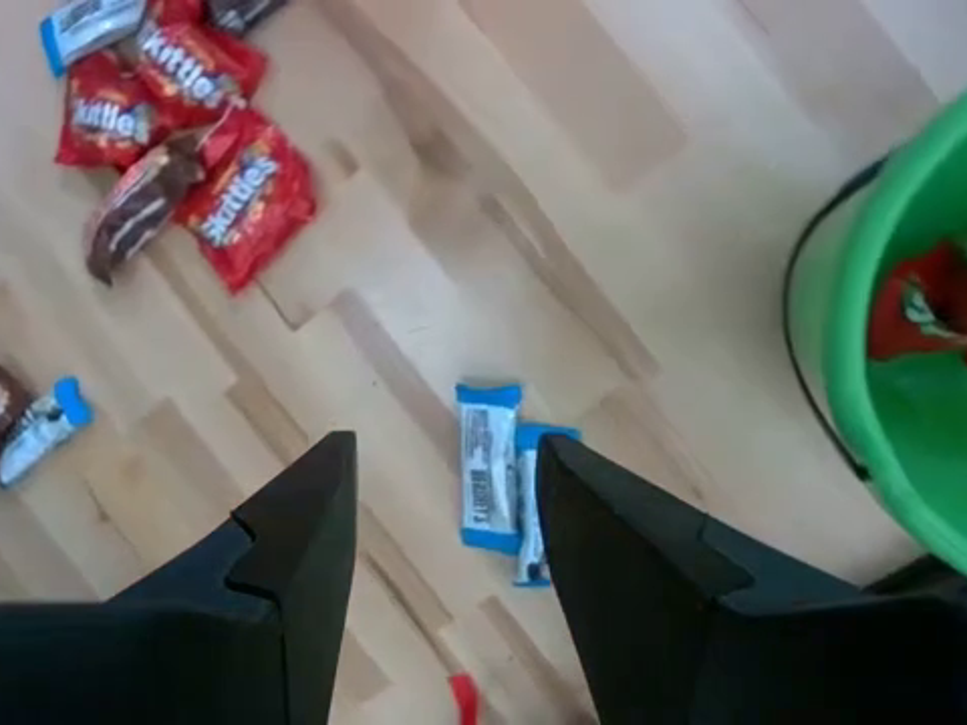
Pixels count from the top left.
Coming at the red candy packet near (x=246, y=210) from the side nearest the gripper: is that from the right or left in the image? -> right
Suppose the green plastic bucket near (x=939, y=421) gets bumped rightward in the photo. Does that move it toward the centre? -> no
